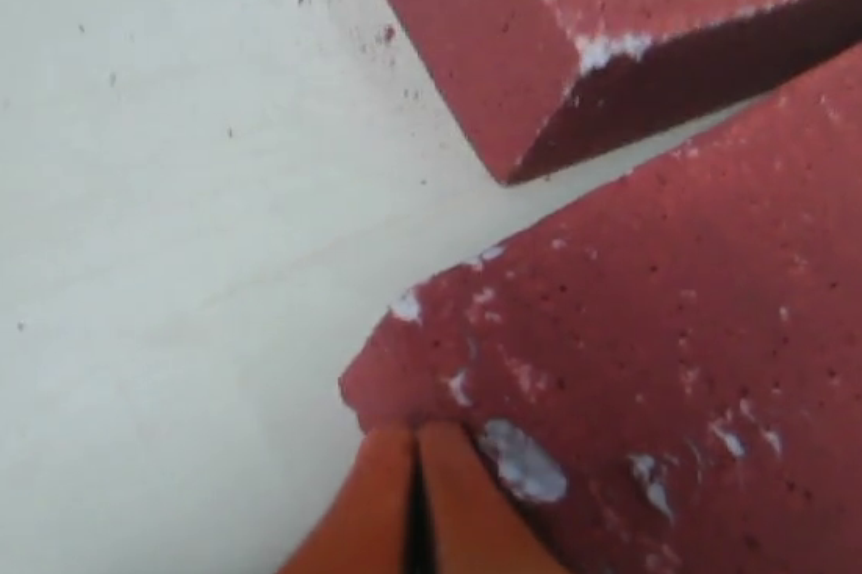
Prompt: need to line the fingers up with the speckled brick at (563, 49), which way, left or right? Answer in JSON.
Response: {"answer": "right"}

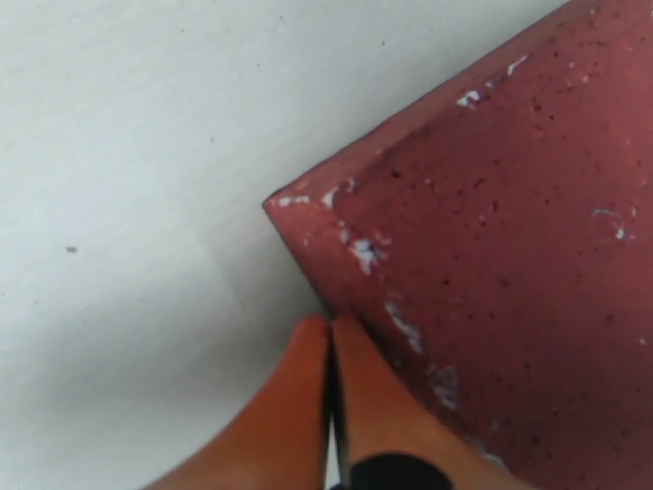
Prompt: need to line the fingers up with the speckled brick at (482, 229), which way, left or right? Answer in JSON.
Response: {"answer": "right"}

